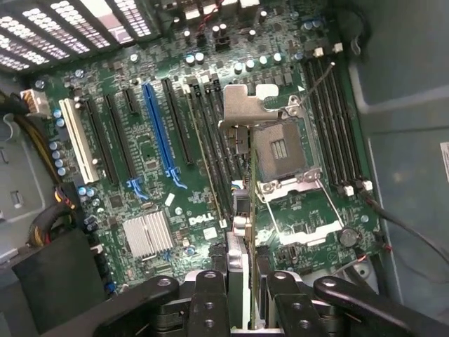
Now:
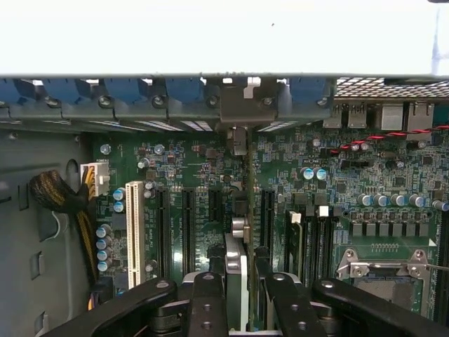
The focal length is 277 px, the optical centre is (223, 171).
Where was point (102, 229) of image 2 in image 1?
[54, 143]
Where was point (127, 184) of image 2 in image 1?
[60, 101]
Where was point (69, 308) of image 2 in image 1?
[41, 199]
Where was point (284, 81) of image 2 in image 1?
out of view
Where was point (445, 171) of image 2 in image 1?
[293, 32]
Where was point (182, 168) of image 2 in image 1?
[100, 83]
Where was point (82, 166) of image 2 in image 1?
[21, 93]
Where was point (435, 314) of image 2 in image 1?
[320, 142]
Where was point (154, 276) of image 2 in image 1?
[103, 170]
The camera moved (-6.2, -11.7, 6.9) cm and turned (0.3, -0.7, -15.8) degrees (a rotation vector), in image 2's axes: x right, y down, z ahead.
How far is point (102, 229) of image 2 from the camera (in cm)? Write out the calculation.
Same point in image 1: (54, 143)
Lens distortion: small
Corrected for the turn = (54, 143) rotated by (-0.3, 0.7, 15.8) degrees = (72, 101)
Disparity in y = 101 − 229 = -128 px
Pixels from centre = 101 − 171 = -70 px
Depth = (focal length × move down − pixels from centre × move ahead) / disparity = (277 × (-11.7) − (-70) × 6.9) / (-128) = (-3240.9 − (-483)) / (-128) = -2757.9 / (-128) = 21.5 cm
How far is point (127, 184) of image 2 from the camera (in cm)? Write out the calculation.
Same point in image 1: (60, 101)
Lens distortion: small
Corrected for the turn = (60, 101) rotated by (-0.3, 0.7, 15.8) degrees = (89, 62)
Disparity in y = 62 − 184 = -122 px
Pixels from centre = 62 − 171 = -109 px
Depth = (focal length × move down − pixels from centre × move ahead) / disparity = (277 × (-11.7) − (-109) × 6.9) / (-122) = (-3240.9 − (-752.1)) / (-122) = -2488.8 / (-122) = 20.4 cm
